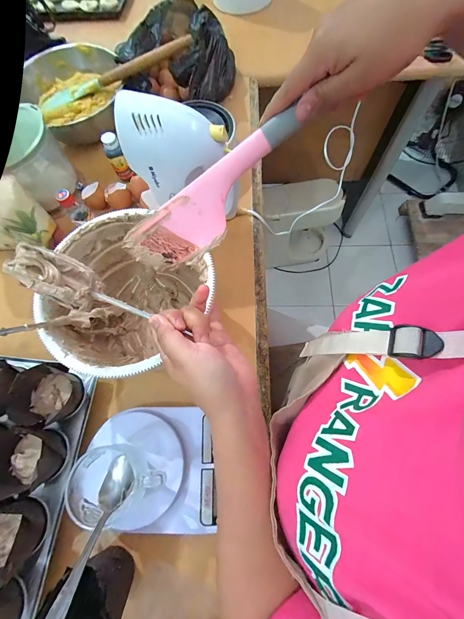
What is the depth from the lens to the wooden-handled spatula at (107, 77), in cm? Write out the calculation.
Opposite edges: (41, 108), (192, 38)
True size across the line of sight ≈ 29.8 cm
Apparent size = √((192 - 41)² + (108 - 38)²) = 166 px
Focal length ≈ 270 px
Depth = focal length · true size / apparent size = 270 · 29.8 / 166 = 48.5 cm
